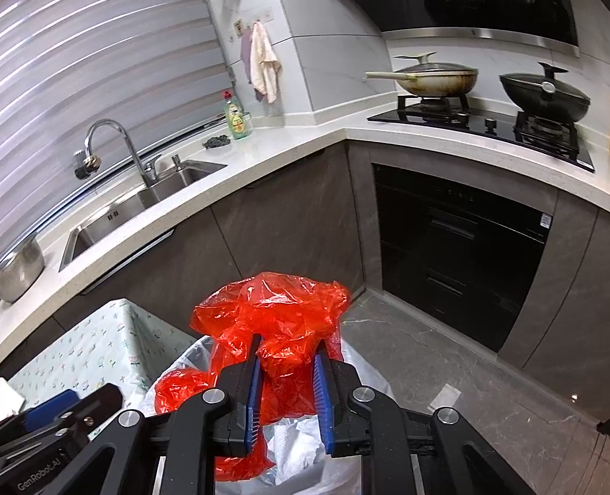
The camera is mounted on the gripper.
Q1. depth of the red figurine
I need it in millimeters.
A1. Can't see any red figurine.

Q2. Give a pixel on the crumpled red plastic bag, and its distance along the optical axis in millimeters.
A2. (280, 313), 112 millimeters

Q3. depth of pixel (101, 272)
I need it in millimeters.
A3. Approx. 519 millimeters.

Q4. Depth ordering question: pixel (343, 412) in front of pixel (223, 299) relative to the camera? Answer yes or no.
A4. Yes.

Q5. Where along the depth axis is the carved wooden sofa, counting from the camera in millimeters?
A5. Can't see any carved wooden sofa.

